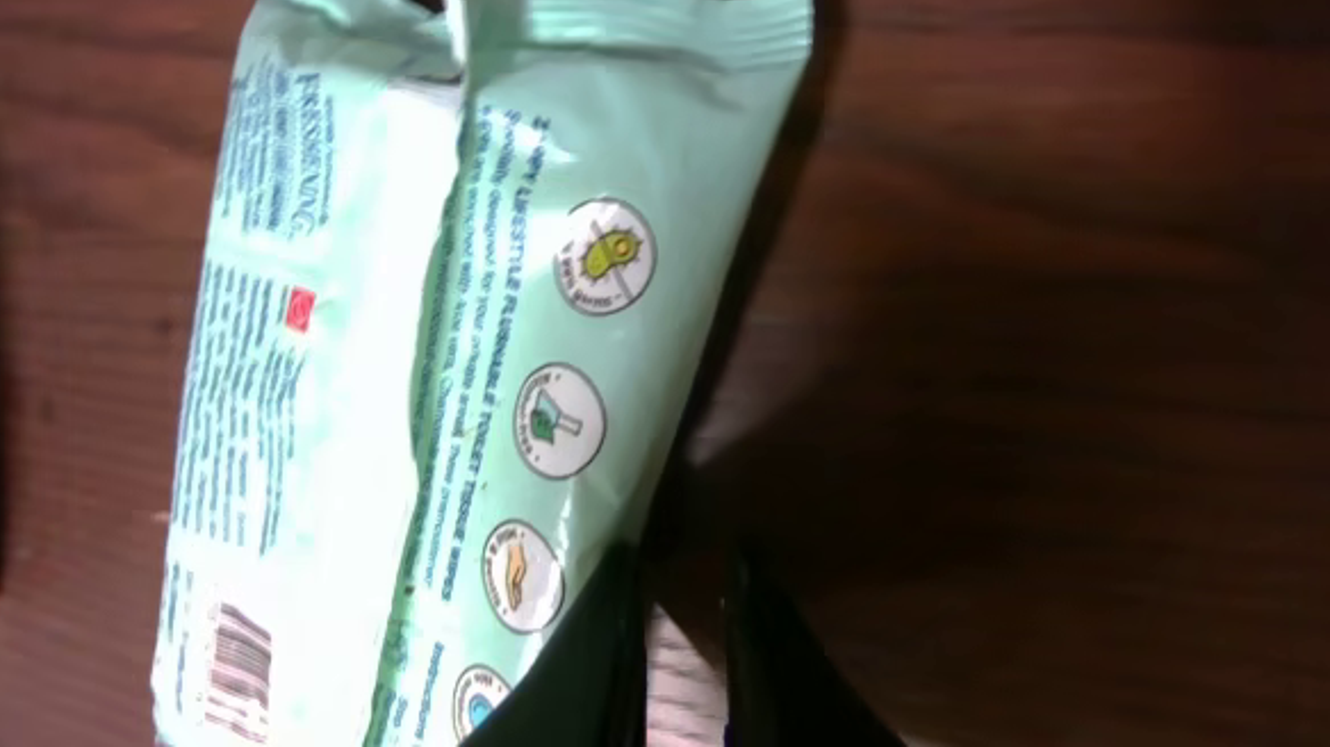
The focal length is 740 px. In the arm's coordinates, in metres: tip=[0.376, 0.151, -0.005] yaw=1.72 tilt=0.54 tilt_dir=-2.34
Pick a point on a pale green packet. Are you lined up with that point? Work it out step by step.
Pale green packet: at (629, 74)
Going straight down, the gripper lands at: (685, 589)
Gap right in the picture: about -0.001 m
Gap up in the picture: about 0.065 m
Picture right, in the arm's axes = (cos(yaw), sin(yaw)) = (cos(1.72), sin(1.72)) = (-0.149, 0.989)
Picture up, in the arm's axes = (-sin(yaw), cos(yaw)) = (-0.989, -0.149)
Move = gap right * picture right + gap up * picture up = -0.001 * (-0.149, 0.989) + 0.065 * (-0.989, -0.149) = (-0.064, -0.011) m
Goal = tip + move = (0.376, 0.151) + (-0.064, -0.011) = (0.312, 0.140) m
Distance to move = sqrt((-0.064)^2 + (-0.011)^2) = 0.065 m
Lined up (within 0.02 m)? 0.065 >= 0.02, so no
